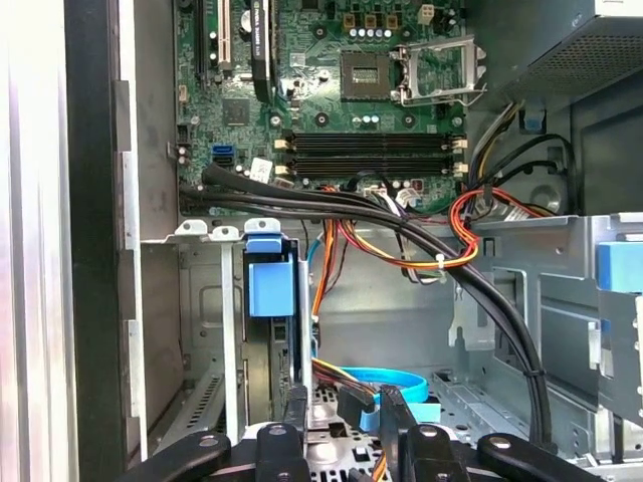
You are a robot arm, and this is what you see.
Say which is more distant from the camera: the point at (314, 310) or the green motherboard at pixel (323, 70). the green motherboard at pixel (323, 70)
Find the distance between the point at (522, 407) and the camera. approximately 27.1 centimeters
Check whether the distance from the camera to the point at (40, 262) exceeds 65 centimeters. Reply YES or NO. NO
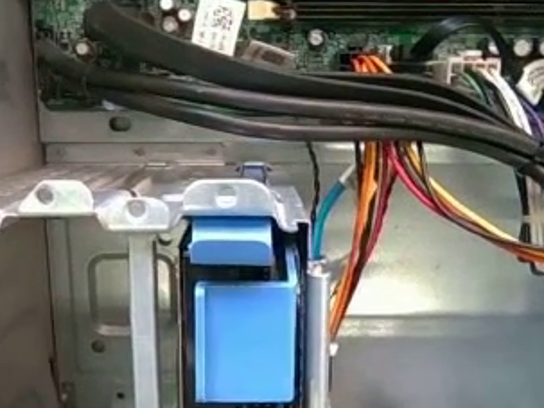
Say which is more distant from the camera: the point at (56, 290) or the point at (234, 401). the point at (56, 290)
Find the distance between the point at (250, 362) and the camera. approximately 14.9 centimeters
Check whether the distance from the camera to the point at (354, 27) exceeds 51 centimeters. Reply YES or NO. NO
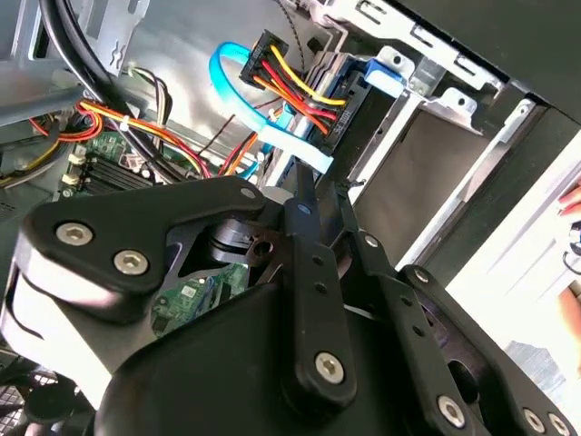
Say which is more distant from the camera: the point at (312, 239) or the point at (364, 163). the point at (364, 163)
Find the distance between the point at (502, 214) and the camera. approximately 16.9 centimeters
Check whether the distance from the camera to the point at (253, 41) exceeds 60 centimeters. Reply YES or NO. NO
